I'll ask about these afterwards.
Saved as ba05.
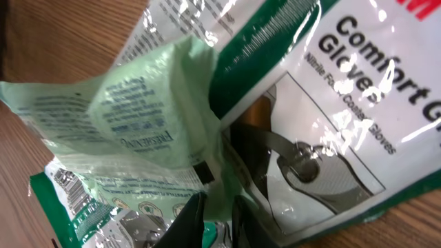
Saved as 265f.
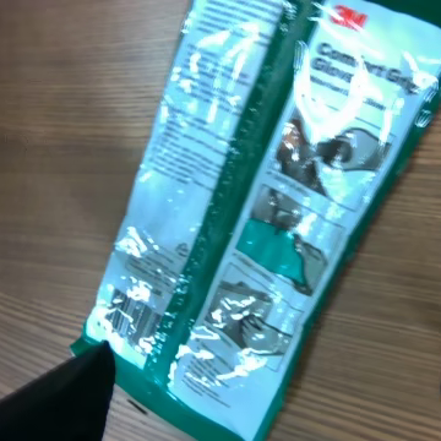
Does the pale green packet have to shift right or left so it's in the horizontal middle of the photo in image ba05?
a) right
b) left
a) right
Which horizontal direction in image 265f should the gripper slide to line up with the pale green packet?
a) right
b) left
a) right
